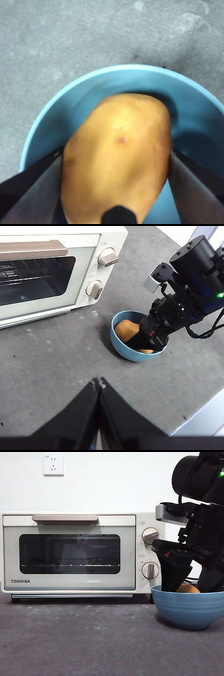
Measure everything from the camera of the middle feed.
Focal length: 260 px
Q1. Quick one: lateral offset from the jaws to the bowl at pixel [125, 349]?
A1. 5.2 centimetres to the right

Q2. Find the distance between the bowl at pixel [125, 349] and the camera.
A2. 50.2 centimetres

